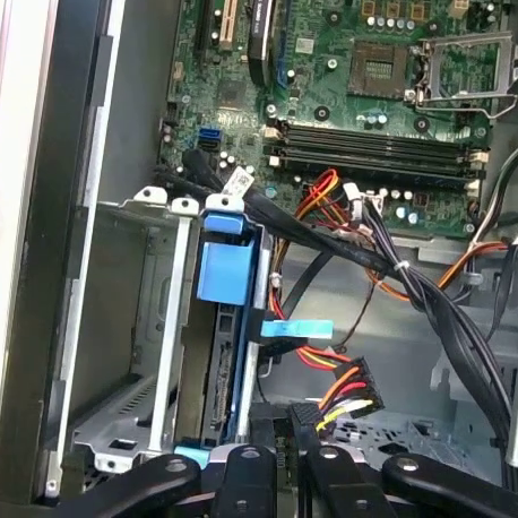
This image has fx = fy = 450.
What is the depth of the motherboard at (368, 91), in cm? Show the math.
Physical span ≈ 24.5 cm
Opposite edges: (173, 61), (501, 112)
Span in pixels = sqrt((501 - 173)^2 + (112 - 61)^2) = 332 px
Distance from the camera = focal length * physical span / span in pixels = 450 * 24.5 / 332 = 33.2 cm
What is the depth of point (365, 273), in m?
0.352
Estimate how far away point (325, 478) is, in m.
0.100
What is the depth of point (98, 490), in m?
0.095
